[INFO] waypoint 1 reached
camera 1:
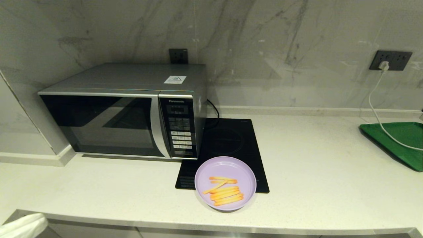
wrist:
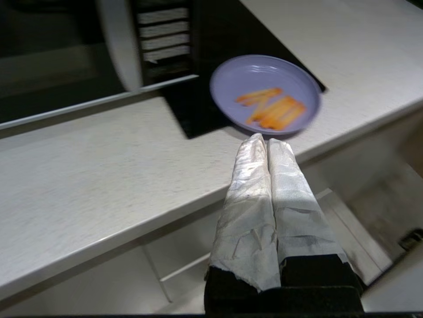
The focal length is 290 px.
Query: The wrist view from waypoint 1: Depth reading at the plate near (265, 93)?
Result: It's roughly 521 mm from the lens.
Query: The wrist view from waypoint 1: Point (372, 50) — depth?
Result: 636 mm from the camera.
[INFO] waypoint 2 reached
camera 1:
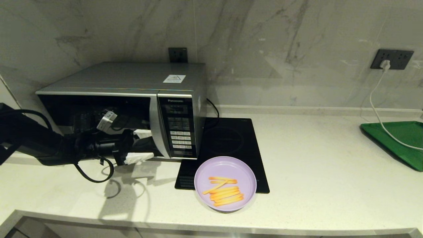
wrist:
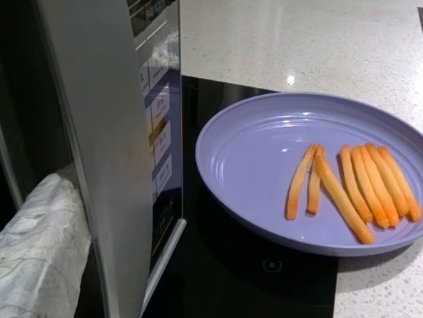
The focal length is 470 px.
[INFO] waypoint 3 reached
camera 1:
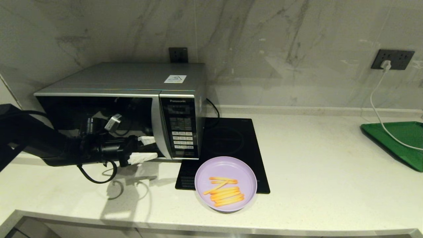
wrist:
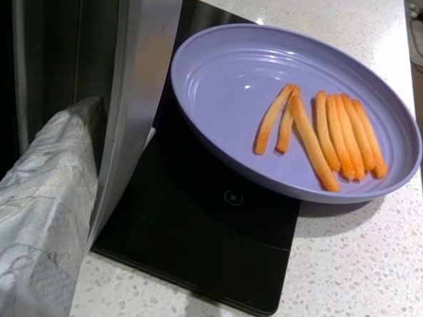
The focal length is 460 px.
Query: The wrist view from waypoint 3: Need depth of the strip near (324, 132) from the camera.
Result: Somewhere near 342 mm.
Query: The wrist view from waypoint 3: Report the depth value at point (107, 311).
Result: I'd estimate 231 mm.
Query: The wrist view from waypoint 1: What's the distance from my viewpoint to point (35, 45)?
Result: Its depth is about 381 mm.
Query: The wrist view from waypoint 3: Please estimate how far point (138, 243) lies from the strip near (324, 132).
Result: Approximately 164 mm.
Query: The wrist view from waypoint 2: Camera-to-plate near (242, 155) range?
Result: It's 387 mm away.
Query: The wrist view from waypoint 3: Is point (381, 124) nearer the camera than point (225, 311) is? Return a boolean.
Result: False
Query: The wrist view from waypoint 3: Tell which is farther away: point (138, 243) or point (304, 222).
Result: Point (304, 222) lies farther out.
